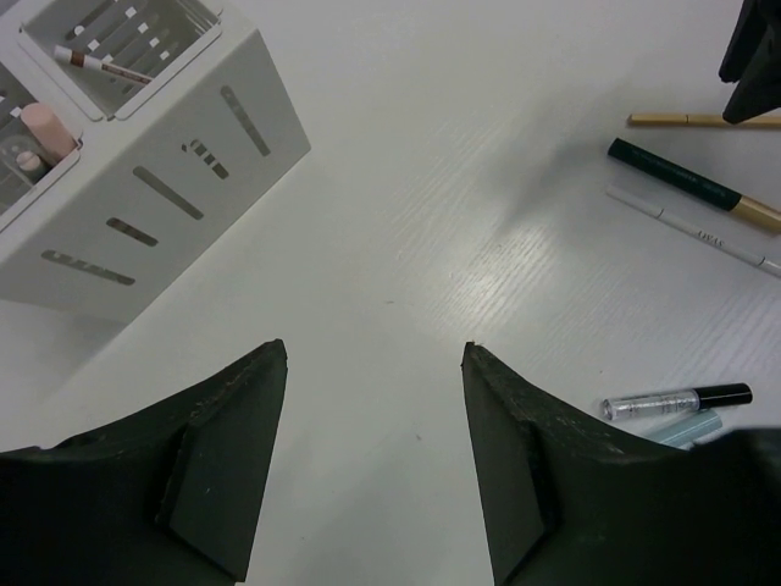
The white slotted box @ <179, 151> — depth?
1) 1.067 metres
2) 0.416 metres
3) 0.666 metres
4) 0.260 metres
4) 0.260 metres
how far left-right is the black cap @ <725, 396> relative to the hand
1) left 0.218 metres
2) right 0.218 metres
2) right 0.218 metres
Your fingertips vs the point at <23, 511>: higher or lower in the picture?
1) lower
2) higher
2) higher
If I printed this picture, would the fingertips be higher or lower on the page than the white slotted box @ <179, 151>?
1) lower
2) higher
1) lower
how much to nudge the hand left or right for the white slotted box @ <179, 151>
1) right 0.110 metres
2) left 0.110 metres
2) left 0.110 metres
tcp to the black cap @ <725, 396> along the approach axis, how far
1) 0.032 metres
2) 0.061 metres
2) 0.061 metres
